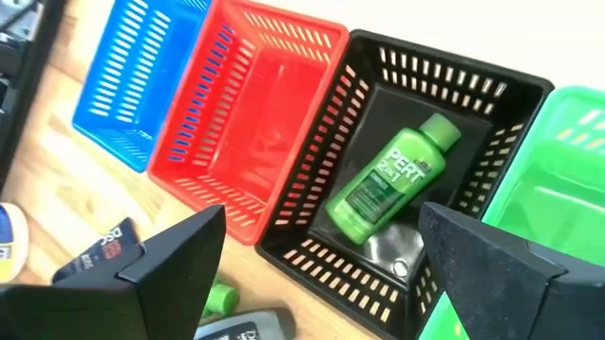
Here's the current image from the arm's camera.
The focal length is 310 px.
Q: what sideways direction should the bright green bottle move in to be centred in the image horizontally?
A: left
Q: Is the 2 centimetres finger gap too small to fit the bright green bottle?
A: Yes.
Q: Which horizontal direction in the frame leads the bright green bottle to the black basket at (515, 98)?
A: right
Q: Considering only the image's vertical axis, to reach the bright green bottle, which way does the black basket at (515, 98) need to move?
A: down
